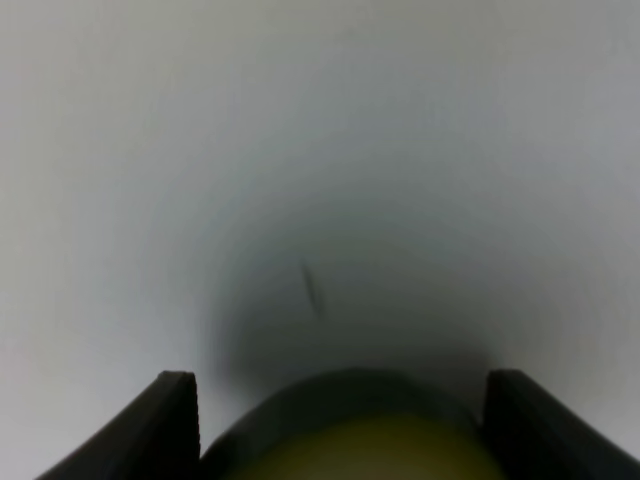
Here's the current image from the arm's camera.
**Question:** Checking: how far is the surface at (376,289) from my camera right now?
**Answer:** 12.4 cm

**Question:** Estimate the camera's range to the surface at (291,179).
**Answer:** 11.8 cm

**Question:** how far is the surface at (291,179) from the surface at (376,289) in real life
**Answer:** 2.8 cm

**Question:** From the camera, how far is the surface at (383,235)?
**Answer:** 12.0 cm

**Question:** If I'm looking through this camera, how far away is the surface at (444,271)?
**Answer:** 12.1 cm

**Question:** Please tell me the depth of the surface at (378,331) as seen from the camera.
**Answer:** 12.7 cm

**Question:** I'd like the distance from the camera to the surface at (637,385).
**Answer:** 12.4 cm

